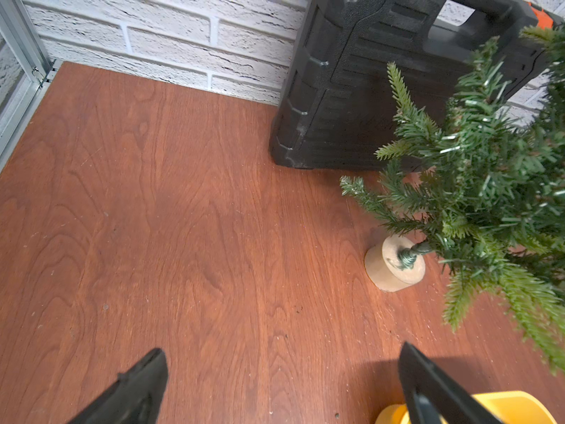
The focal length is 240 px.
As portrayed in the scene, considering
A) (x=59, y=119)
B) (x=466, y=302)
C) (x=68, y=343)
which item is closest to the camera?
(x=466, y=302)

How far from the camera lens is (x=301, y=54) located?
0.948ft

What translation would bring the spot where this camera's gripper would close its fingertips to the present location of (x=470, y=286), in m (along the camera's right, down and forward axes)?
(0.148, 0.002, 0.092)

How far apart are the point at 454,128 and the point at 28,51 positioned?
2.003ft

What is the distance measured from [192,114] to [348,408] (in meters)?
0.490

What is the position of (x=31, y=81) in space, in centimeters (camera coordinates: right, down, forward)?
(-42.1, -20.6, 41.0)

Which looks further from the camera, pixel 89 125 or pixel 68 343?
pixel 89 125

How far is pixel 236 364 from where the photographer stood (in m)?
0.279

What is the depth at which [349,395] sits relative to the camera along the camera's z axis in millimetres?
296

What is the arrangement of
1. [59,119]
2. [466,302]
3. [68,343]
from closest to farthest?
[466,302] < [68,343] < [59,119]

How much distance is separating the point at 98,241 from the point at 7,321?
0.341 ft

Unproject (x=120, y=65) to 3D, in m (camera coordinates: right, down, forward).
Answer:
(-0.300, -0.253, 0.450)

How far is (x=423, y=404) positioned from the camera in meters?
0.077

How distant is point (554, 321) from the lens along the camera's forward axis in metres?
0.162

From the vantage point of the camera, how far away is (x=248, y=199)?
15.25 inches

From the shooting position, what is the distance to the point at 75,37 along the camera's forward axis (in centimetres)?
41.2

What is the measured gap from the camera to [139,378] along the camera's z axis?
0.248 feet

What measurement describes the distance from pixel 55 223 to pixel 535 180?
477 millimetres

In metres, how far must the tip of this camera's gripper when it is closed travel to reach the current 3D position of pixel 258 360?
0.228

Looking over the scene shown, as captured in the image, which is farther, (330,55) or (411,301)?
(411,301)

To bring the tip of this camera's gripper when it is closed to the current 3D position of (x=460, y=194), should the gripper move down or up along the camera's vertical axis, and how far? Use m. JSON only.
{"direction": "up", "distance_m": 0.066}

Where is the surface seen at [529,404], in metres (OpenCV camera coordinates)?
(0.324, 0.235, 0.301)

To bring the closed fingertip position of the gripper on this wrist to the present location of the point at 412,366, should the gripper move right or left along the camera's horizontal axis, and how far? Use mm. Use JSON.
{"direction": "right", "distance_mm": 45}

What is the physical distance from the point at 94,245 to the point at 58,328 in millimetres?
90

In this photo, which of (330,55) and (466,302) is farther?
(330,55)

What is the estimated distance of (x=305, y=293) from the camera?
341 mm

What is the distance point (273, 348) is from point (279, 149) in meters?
0.276
